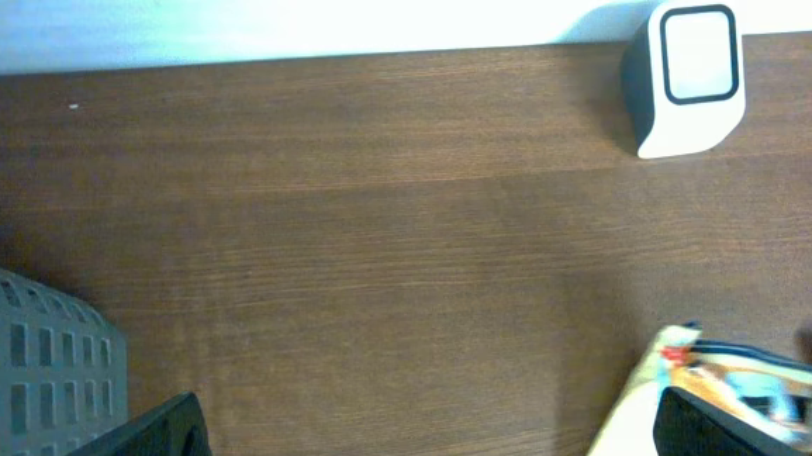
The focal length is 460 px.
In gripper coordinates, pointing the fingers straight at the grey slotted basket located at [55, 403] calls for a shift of 25 cm left and 15 cm down.
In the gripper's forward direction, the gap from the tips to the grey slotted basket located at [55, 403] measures 15 cm.
